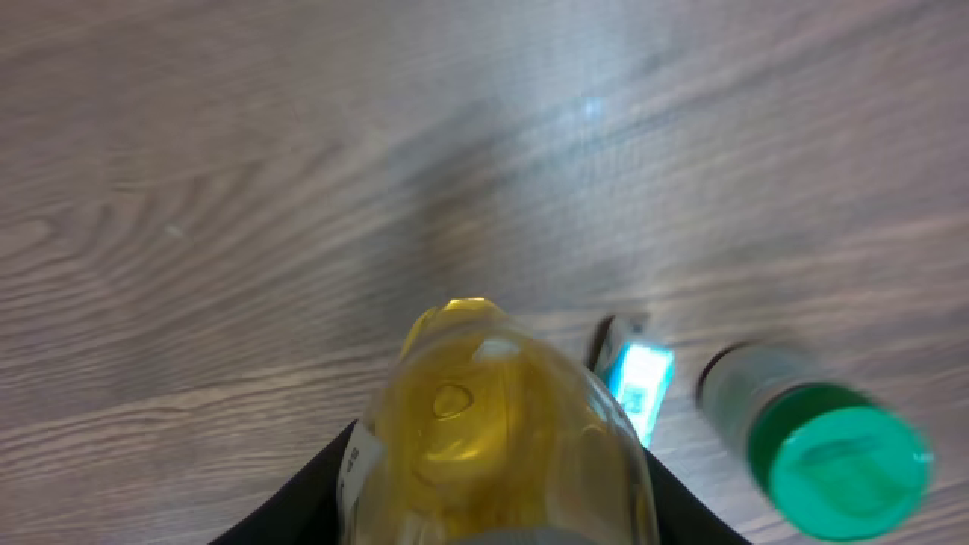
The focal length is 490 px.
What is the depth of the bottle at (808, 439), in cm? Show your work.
Actual span ~ 5.9 cm
Endpoints: (760, 488), (856, 392)
Span in the image = sqrt((856 - 760)**2 + (488 - 392)**2) = 136 px
Depth = focal length * actual span / span in the image = 490 * 5.9 / 136 = 21.3 cm
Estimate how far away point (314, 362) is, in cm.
30.0
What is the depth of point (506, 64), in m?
0.262
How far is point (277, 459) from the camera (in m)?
0.314
